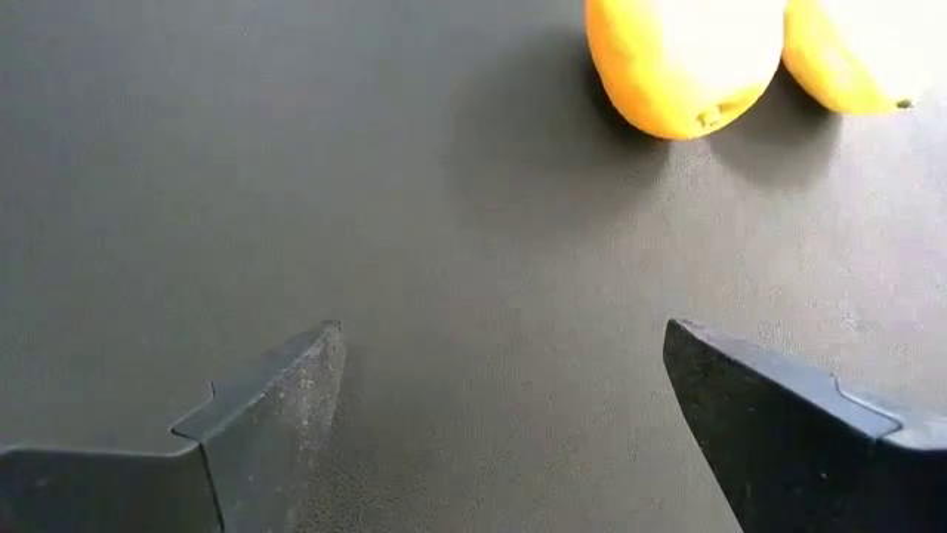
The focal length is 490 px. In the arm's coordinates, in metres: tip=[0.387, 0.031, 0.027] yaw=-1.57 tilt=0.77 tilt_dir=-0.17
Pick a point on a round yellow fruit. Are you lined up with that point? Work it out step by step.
Round yellow fruit: at (685, 52)
Going straight down, the gripper lands at: (489, 377)
Gap right in the picture ≈ 0.052 m
Gap up in the picture ≈ 0.090 m
Picture right, in the arm's axes = (cos(yaw), sin(yaw)) = (cos(-1.57), sin(-1.57)) = (0.001, -1.000)
Picture up, in the arm's axes = (-sin(yaw), cos(yaw)) = (1.000, 0.001)
Move = gap right × picture right + gap up × picture up = 0.052 × (0.001, -1.000) + 0.090 × (1.000, 0.001) = (0.090, -0.052) m
New position = tip + move = (0.387, 0.031) + (0.090, -0.052) = (0.477, -0.021) m
Length of the move = √(0.090² + (-0.052)²) = 0.104 m
Lined up (within 0.02 m)? 0.104 ≥ 0.02, so no
